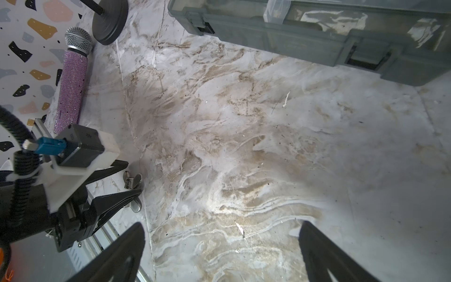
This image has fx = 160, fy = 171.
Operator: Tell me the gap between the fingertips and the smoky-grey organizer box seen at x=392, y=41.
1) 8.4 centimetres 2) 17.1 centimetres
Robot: 2)
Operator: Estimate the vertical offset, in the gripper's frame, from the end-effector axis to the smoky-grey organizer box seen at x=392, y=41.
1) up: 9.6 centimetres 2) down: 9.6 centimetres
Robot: 1)
